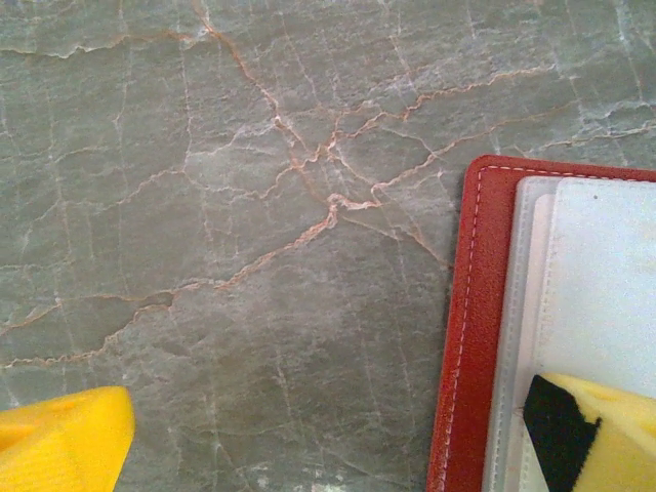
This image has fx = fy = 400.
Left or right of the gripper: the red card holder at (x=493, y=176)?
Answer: right
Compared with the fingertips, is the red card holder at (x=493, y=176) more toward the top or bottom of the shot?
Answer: top
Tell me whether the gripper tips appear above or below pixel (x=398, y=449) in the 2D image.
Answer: above
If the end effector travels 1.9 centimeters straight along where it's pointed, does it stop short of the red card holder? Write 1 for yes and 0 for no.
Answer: 1
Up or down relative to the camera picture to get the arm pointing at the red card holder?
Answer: up
